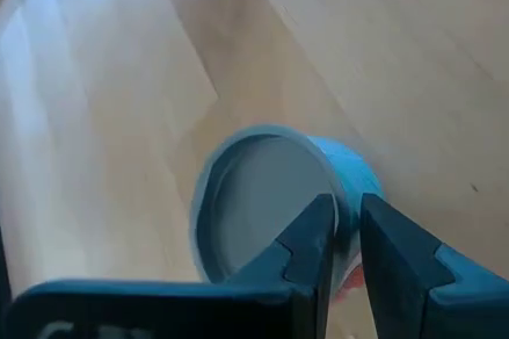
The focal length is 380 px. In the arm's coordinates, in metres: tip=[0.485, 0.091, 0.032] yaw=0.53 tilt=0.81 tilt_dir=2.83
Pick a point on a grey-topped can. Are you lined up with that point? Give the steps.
Grey-topped can: pixel (267, 204)
Going straight down, the gripper lands at: (386, 213)
Gap right in the image: about -0.028 m
Gap up in the image: about 0.002 m
Image right, in the arm's axes = (cos(yaw), sin(yaw)) = (cos(0.53), sin(0.53)) = (0.863, 0.506)
Image up, in the arm's axes = (-sin(yaw), cos(yaw)) = (-0.506, 0.863)
Move = gap right * image right + gap up * image up = -0.028 * (0.863, 0.506) + 0.002 * (-0.506, 0.863) = (-0.025, -0.012) m
Goal = tip + move = (0.485, 0.091) + (-0.025, -0.012) = (0.460, 0.079) m
Distance to move = sqrt((-0.025)^2 + (-0.012)^2) = 0.028 m
Lined up (within 0.02 m)? 0.028 >= 0.02, so no
